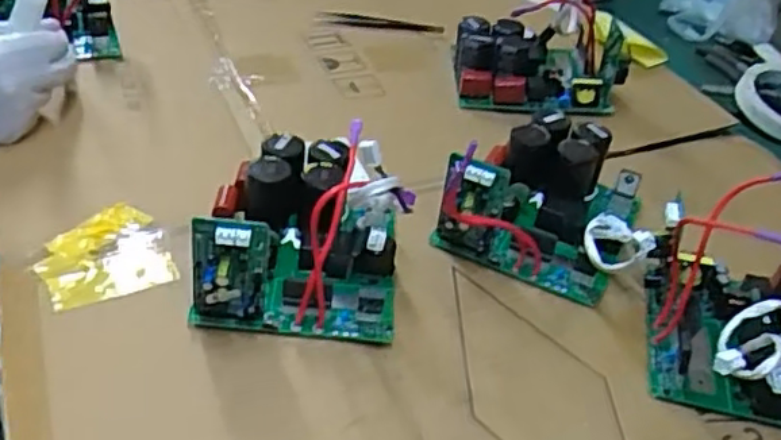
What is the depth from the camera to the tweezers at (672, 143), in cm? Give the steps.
Edges: (606, 157), (732, 129)
Actual size across the line of sight ≈ 11.3 cm
Size in pixels = √((732 - 606)² + (157 - 129)²) = 129 px
Focal length ≈ 810 px
Depth = focal length · actual size / size in pixels = 810 · 11.3 / 129 = 71.0 cm
